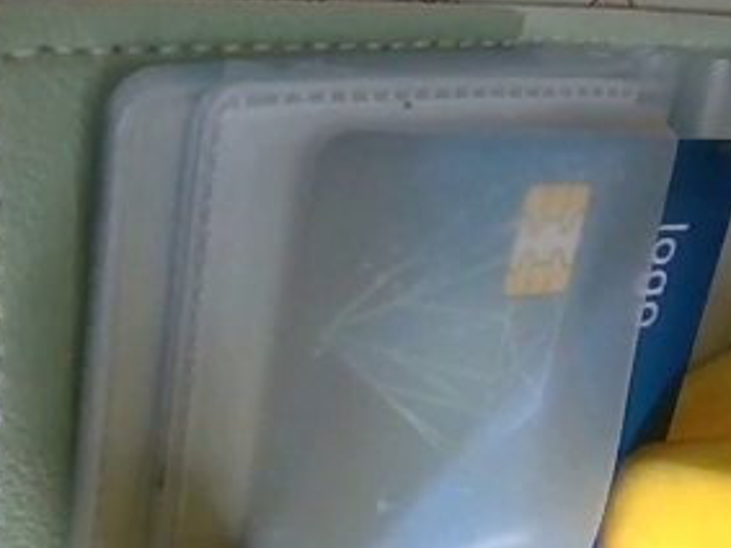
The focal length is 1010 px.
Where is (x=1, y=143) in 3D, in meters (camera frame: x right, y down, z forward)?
(-0.027, -0.010, 0.071)

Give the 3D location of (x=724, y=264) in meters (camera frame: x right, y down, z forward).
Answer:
(0.047, -0.001, 0.142)

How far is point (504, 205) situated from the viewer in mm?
101

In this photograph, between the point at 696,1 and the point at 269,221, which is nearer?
the point at 269,221

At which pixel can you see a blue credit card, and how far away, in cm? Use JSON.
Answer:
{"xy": [690, 226], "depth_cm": 12.1}

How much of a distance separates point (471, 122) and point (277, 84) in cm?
2.3

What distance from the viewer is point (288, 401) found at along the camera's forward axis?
91 mm

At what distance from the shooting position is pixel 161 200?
0.08 m

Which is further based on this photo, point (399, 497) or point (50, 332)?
point (399, 497)

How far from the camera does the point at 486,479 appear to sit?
11.3 centimetres

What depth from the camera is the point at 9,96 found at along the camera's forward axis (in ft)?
0.23

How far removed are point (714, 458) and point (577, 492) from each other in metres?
0.02

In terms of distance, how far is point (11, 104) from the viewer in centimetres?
7.0

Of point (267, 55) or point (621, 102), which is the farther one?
point (621, 102)

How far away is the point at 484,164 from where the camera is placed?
9.8 centimetres

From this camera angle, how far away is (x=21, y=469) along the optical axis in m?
0.08

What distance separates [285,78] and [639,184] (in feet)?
0.16
